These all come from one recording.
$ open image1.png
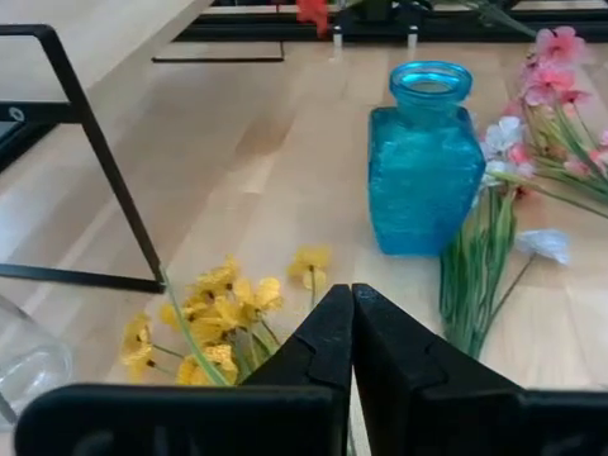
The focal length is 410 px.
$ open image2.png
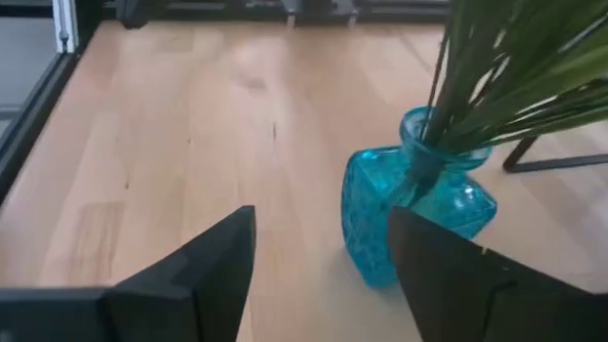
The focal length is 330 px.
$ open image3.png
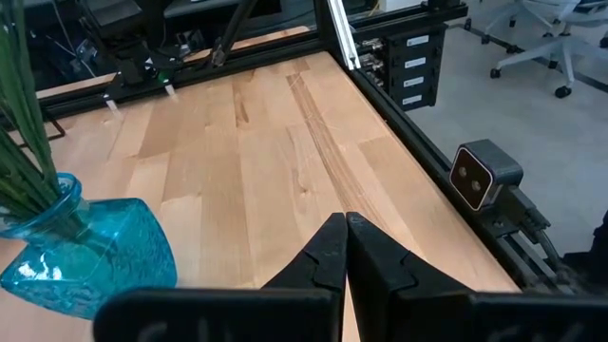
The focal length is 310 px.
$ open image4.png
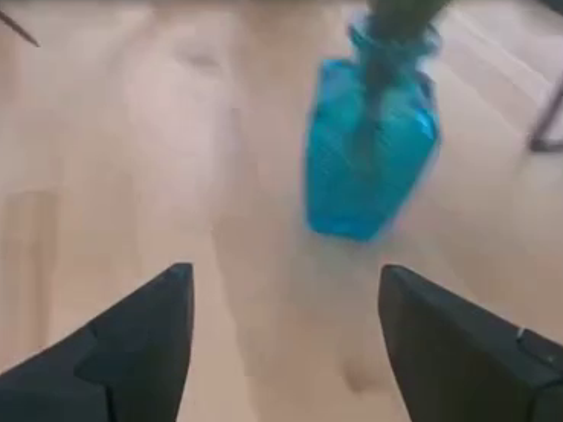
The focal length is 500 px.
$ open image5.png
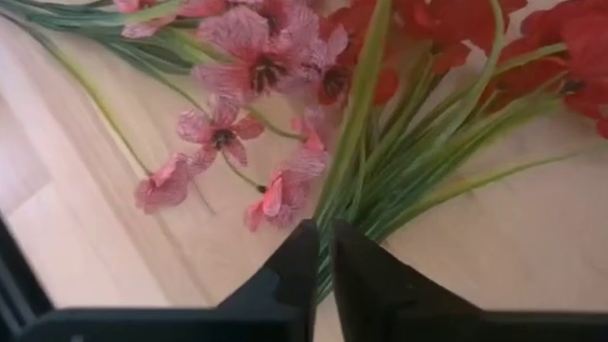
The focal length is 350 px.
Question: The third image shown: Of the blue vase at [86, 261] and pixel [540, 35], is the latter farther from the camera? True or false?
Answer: True.

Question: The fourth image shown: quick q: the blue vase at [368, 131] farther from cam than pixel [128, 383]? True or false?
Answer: True.

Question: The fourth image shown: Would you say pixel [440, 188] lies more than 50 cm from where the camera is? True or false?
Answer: False.

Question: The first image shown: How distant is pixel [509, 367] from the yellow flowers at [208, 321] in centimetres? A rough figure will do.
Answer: The real-world distance between the yellow flowers at [208, 321] and pixel [509, 367] is approximately 18 cm.

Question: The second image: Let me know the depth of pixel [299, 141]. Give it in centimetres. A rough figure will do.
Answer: The distance from the camera to pixel [299, 141] is 35 cm.

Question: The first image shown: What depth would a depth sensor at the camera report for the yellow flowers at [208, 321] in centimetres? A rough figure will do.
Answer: In camera coordinates, the yellow flowers at [208, 321] has a depth of 23 cm.

